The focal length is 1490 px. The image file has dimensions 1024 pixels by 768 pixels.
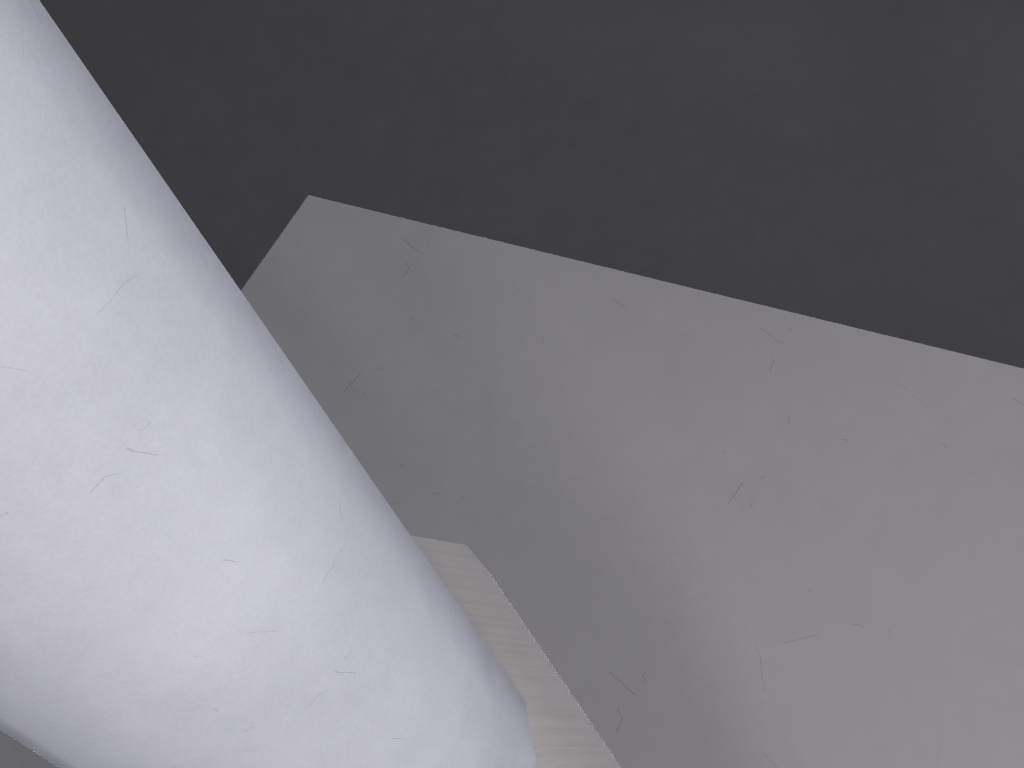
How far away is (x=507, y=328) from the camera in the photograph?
716 millimetres

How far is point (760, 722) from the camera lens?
575 millimetres

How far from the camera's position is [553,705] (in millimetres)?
400

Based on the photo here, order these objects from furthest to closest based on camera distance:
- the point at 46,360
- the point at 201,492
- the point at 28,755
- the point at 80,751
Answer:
the point at 28,755 > the point at 80,751 > the point at 201,492 > the point at 46,360

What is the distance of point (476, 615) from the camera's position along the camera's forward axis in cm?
41.2

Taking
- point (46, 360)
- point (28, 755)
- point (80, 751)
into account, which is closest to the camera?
point (46, 360)

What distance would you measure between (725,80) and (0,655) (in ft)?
5.23

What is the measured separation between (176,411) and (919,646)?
0.44 meters

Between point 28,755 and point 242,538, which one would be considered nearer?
point 242,538

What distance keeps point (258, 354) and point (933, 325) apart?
1312 mm

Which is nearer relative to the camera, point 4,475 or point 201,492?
point 4,475

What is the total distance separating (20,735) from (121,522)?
70 mm

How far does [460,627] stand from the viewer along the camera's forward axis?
1.098ft

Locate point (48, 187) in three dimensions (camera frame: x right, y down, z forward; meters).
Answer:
(-0.057, -0.024, 0.183)

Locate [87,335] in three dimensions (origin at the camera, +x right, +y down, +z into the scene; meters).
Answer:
(-0.055, -0.006, 0.191)

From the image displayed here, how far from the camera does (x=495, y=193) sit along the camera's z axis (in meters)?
1.66

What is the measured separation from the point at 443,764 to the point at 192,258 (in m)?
0.14

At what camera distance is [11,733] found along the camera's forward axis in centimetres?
26.4

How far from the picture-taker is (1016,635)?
1.919 ft

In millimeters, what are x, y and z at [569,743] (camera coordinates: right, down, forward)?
(15, 94, 389)

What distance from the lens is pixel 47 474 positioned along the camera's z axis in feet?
0.64

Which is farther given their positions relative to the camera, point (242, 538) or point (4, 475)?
point (242, 538)

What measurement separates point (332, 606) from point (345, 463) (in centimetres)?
2.8
